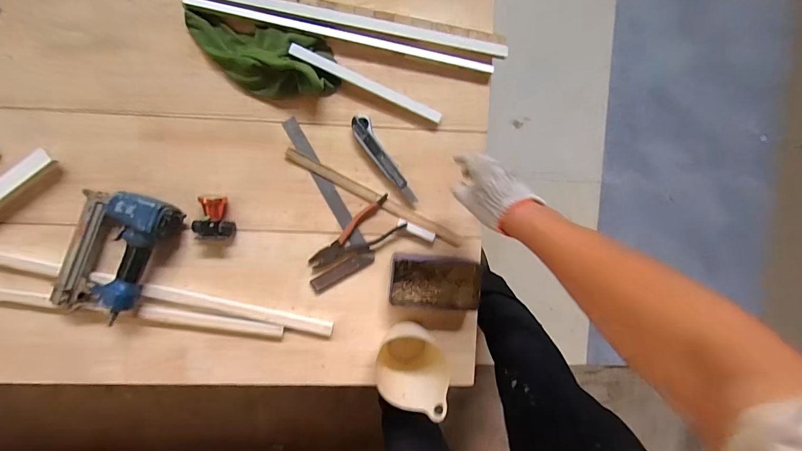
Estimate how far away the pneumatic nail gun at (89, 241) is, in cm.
66.7
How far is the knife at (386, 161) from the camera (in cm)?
70.8
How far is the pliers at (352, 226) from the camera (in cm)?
71.4
